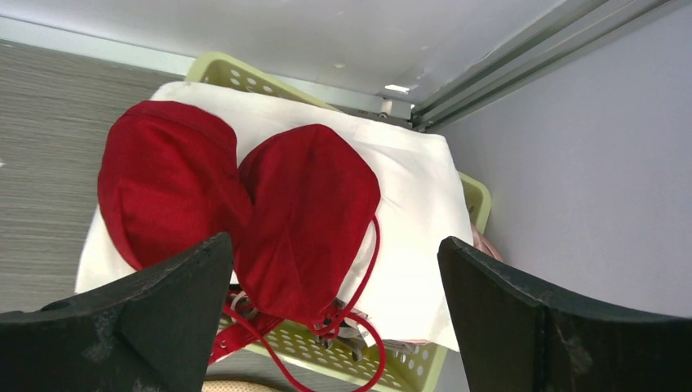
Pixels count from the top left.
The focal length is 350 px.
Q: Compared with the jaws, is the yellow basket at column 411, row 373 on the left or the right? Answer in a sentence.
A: For alignment with the yellow basket at column 411, row 373, the direction of travel is right.
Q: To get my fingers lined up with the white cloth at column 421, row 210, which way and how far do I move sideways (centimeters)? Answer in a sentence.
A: The side-to-side move that centers the gripper on the white cloth at column 421, row 210 is 6.5 centimeters to the right.
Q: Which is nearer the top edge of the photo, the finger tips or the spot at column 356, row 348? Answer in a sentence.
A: The finger tips are closer to the top edge than the spot at column 356, row 348.
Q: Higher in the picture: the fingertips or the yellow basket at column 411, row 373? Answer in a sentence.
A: The fingertips are higher in the picture.
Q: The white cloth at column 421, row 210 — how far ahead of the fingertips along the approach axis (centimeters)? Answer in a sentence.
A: For the fingertips to be even with the white cloth at column 421, row 210, the arm must advance 8.8 centimeters.
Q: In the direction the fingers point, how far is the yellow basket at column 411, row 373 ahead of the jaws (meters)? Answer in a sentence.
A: The axial distance from the jaws to the yellow basket at column 411, row 373 is 0.006 meters.
